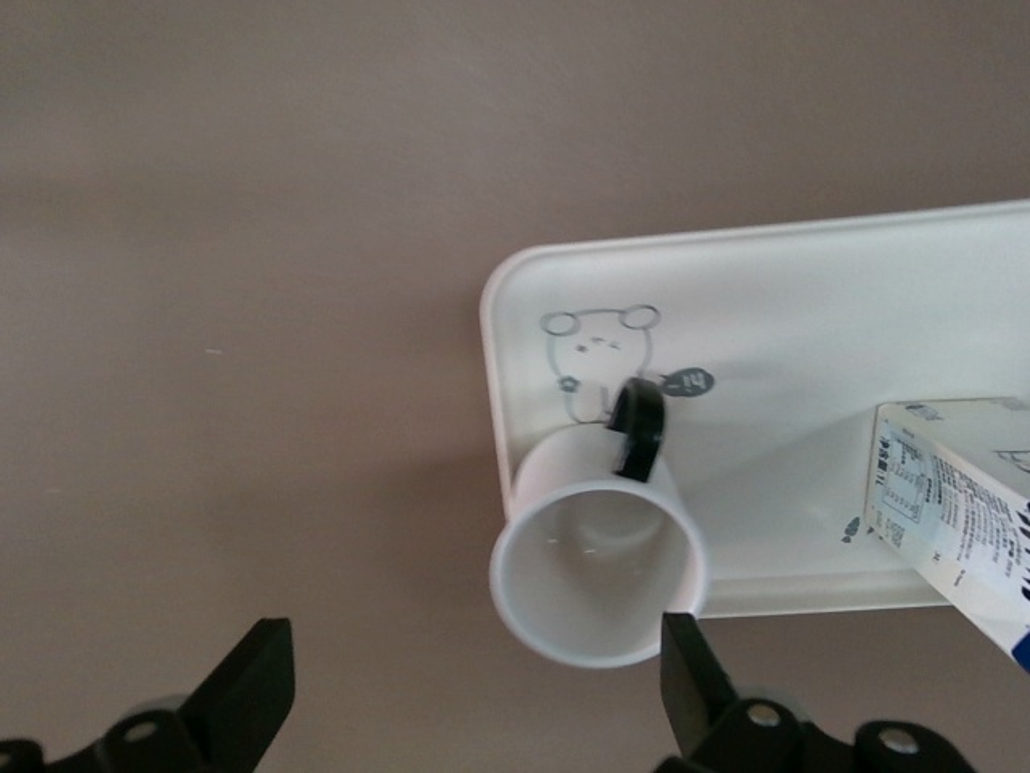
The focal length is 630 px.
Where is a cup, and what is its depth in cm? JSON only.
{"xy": [599, 551], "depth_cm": 36.1}
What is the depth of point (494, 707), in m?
0.405
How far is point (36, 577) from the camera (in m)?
0.396
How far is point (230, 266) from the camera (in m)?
0.329
